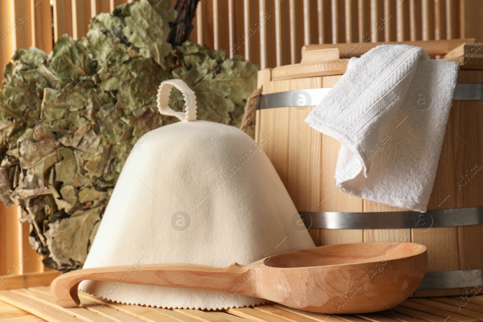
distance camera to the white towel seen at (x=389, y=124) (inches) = 29.0
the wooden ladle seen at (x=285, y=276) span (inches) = 14.9
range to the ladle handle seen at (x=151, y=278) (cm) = 72.1
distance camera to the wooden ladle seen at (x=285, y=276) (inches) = 27.1
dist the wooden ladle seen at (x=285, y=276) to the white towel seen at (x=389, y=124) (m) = 0.198
